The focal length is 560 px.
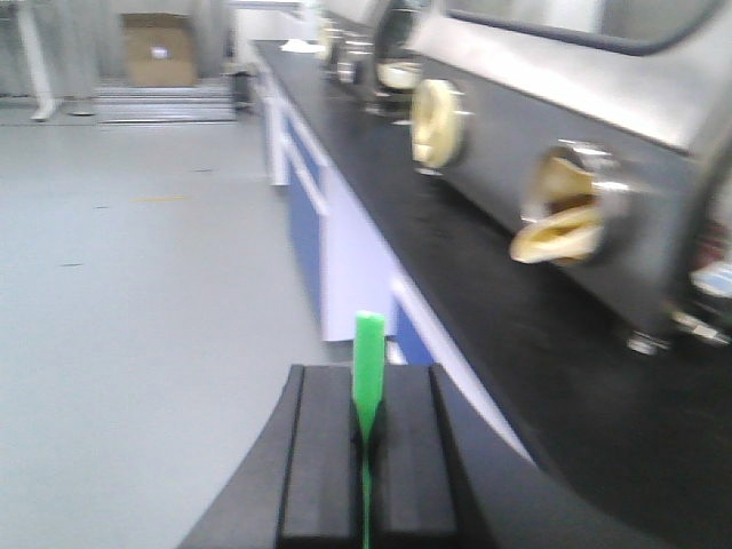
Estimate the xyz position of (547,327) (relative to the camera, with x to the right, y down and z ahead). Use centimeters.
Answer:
(21.3, 8.4, 66.6)

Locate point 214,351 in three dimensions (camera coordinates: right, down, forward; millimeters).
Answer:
(-484, 306, 1810)

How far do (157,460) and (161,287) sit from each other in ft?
2.851

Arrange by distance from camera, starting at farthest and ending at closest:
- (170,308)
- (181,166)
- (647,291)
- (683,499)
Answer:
(181,166), (170,308), (647,291), (683,499)

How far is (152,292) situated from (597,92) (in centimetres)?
184.8

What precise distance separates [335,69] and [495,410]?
5.378ft

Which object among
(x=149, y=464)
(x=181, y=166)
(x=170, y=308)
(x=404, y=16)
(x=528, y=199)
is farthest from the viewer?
(x=181, y=166)

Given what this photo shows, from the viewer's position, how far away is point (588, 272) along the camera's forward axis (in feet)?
2.214

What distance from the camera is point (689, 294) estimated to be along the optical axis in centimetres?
58.8

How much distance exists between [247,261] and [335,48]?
0.932 metres

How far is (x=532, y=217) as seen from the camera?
72.8cm

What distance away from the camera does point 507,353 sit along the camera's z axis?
24.39 inches

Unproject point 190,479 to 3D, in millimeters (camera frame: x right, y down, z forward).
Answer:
(-419, 535, 1358)

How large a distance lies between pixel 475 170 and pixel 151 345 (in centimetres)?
131.5

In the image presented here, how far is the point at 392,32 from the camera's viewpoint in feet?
5.118

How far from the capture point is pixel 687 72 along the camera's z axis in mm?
530

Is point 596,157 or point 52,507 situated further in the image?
point 52,507

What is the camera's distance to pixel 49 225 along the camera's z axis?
2.582 m

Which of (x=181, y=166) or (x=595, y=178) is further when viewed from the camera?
(x=181, y=166)

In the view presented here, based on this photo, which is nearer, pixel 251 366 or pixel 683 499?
pixel 683 499

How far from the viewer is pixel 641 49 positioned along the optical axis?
0.577 m

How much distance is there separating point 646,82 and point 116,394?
60.77 inches

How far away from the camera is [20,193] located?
2892mm
